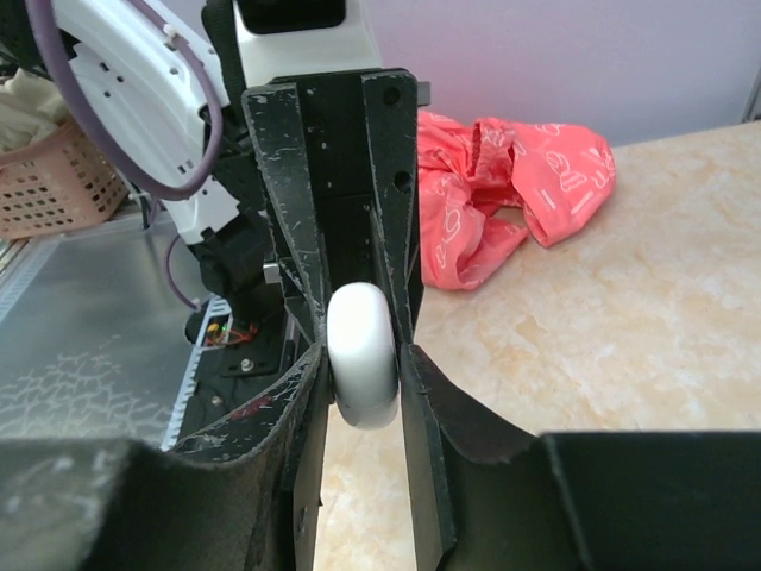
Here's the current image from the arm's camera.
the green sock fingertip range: no green sock in view
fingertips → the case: 0.015 metres
